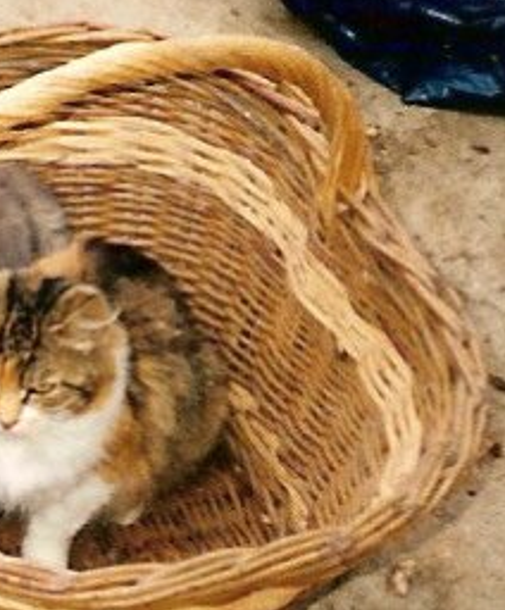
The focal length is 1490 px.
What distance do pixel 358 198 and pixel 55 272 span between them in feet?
1.44

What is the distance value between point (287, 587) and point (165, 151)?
1.03 m

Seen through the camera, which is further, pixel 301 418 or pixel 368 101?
pixel 368 101

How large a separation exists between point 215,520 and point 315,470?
22 cm

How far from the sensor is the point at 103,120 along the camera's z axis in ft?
8.28

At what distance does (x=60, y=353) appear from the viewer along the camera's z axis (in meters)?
1.91

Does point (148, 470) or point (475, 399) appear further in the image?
point (148, 470)

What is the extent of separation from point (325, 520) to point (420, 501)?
521 millimetres

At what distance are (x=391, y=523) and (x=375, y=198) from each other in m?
0.63

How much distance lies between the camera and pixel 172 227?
2.57m

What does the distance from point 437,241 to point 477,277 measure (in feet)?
0.36

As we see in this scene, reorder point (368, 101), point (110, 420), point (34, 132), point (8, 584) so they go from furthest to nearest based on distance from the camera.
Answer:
1. point (368, 101)
2. point (34, 132)
3. point (110, 420)
4. point (8, 584)

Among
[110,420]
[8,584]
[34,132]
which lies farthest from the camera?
[34,132]

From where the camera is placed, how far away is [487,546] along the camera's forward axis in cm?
249

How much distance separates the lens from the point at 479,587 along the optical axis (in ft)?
7.98

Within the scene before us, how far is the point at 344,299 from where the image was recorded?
225 centimetres

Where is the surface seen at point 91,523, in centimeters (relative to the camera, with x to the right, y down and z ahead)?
(-26, 35, 237)

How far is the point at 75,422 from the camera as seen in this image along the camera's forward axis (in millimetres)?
2018

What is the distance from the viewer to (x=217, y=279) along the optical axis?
8.40 feet

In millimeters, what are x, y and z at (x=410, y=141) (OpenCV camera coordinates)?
(321, -330, 3125)

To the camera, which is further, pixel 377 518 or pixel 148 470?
pixel 148 470

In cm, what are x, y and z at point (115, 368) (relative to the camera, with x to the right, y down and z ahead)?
(-19, 9, 204)

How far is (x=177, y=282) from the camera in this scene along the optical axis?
2.56m
